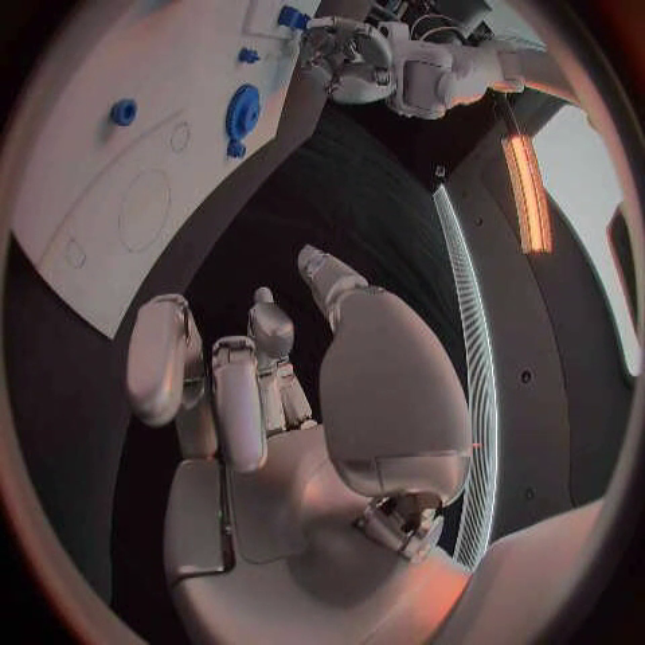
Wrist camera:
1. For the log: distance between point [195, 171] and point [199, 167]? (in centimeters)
0.7
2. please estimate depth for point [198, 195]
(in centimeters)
17.4
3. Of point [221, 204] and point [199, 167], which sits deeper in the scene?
point [221, 204]
